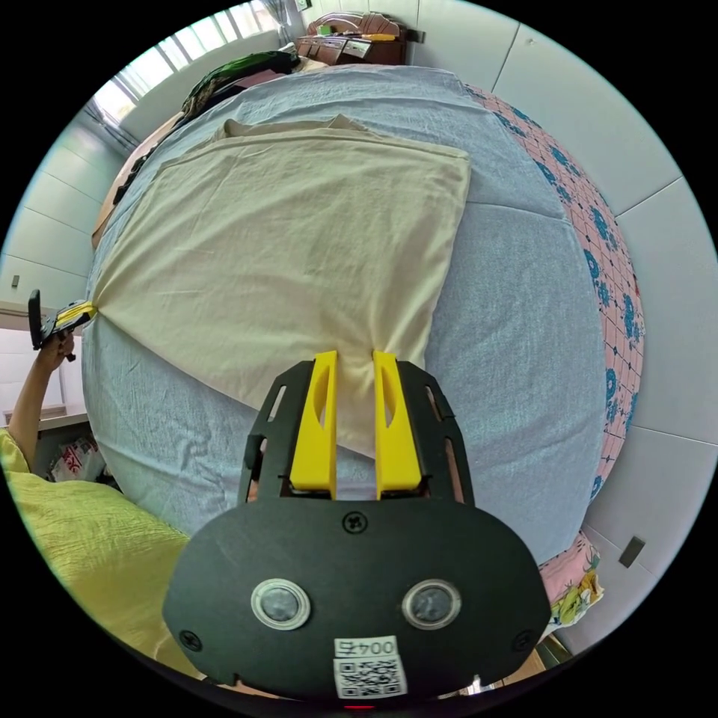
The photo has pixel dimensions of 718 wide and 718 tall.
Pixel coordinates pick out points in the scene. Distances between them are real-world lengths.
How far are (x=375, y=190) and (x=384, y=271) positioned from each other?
0.097 m

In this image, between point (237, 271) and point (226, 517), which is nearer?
point (226, 517)

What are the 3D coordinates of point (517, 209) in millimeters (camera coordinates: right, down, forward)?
(194, -193, 171)

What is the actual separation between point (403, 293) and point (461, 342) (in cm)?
7.0

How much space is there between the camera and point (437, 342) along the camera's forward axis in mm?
179

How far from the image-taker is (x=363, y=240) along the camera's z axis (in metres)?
0.173

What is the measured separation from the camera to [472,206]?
17.4cm

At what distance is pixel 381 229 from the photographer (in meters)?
0.168

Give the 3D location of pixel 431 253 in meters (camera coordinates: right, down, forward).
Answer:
(0.064, -0.100, 0.167)

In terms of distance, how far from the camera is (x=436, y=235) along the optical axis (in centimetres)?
16.6

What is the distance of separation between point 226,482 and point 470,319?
0.311 metres

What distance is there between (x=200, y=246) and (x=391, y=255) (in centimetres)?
22.8

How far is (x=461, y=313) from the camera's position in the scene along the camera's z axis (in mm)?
178

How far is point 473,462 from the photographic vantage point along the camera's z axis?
0.177 metres

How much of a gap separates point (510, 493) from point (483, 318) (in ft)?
0.661

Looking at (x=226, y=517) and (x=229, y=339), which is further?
(x=229, y=339)

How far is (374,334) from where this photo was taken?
0.171m

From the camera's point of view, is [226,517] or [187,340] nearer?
[226,517]

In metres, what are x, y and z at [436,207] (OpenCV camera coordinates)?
(0.075, -0.155, 0.164)

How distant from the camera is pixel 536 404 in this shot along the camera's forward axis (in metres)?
0.174

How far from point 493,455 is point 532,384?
0.085m
